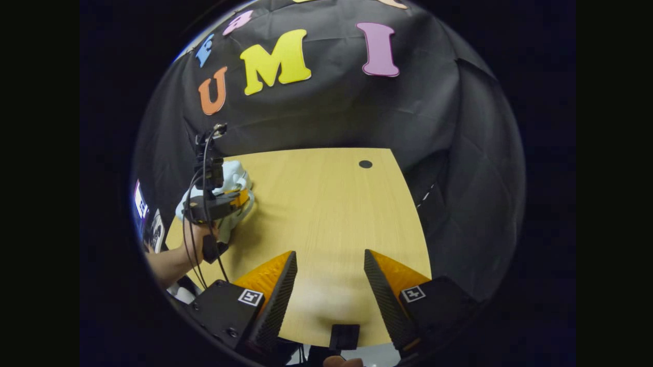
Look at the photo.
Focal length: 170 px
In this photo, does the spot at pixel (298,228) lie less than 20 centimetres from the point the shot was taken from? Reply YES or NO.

NO

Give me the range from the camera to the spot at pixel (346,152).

75.4 centimetres

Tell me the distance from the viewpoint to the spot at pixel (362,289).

29.6 centimetres

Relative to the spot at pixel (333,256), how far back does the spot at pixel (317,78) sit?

20.5 centimetres

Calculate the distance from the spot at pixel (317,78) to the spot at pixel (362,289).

81.3 centimetres

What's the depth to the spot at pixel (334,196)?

53.9 centimetres

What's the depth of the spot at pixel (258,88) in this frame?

60.2 centimetres

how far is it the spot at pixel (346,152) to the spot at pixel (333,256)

52.7 centimetres

